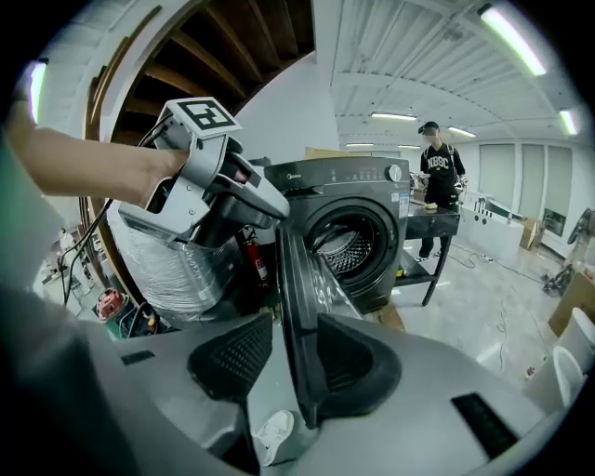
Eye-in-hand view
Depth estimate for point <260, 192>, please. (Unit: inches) 5.7
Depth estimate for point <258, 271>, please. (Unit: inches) 39.8
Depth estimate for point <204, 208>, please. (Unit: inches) 4.3
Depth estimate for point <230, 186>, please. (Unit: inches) 5.1
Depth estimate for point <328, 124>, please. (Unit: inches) 55.7
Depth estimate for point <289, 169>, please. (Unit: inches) 17.2
